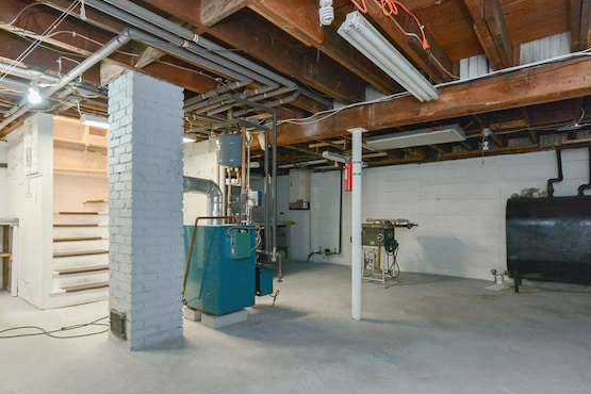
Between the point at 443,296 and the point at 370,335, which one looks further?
the point at 443,296

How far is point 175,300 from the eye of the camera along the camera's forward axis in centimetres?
316

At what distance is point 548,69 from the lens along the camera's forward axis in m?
2.74

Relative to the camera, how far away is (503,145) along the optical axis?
5641 mm

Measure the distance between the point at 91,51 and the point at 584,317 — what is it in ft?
18.2

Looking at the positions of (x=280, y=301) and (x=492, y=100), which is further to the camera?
(x=280, y=301)

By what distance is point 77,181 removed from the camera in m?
5.25

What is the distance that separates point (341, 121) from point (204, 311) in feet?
8.42

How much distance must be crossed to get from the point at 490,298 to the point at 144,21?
5082 mm

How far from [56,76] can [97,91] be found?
37cm

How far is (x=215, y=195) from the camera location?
13.5 ft

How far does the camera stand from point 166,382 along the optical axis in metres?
2.34

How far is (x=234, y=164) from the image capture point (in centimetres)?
394

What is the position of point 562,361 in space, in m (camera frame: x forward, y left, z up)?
(2.69, -2.09, -1.29)

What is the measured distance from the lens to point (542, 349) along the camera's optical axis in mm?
2929

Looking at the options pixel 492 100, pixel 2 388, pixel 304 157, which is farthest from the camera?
pixel 304 157

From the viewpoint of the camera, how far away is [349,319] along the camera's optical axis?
148 inches

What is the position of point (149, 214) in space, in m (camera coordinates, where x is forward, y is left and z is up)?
(3.04, 1.27, -0.15)

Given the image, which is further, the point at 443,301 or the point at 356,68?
the point at 443,301

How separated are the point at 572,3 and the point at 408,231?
17.6 feet

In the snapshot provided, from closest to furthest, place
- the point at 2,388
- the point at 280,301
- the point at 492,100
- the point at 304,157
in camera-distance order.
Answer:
the point at 2,388
the point at 492,100
the point at 280,301
the point at 304,157

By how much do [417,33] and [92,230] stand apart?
484 centimetres

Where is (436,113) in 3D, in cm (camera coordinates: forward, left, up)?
(330, -134, 79)
